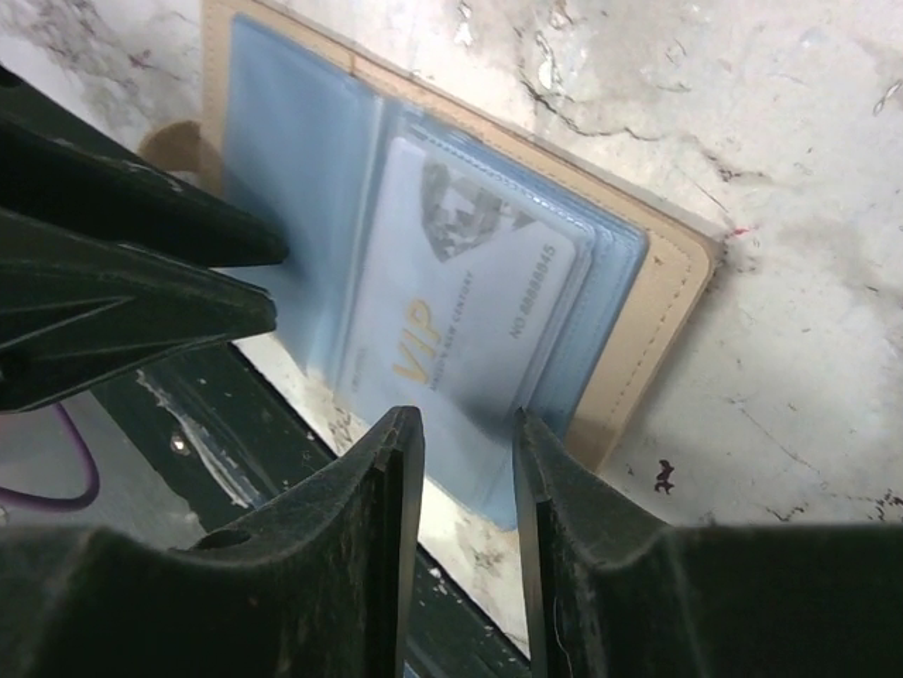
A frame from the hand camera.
Are the gripper fingertips closer than 2 cm to the card holder at pixel column 486, row 286? (yes/no) Answer: no
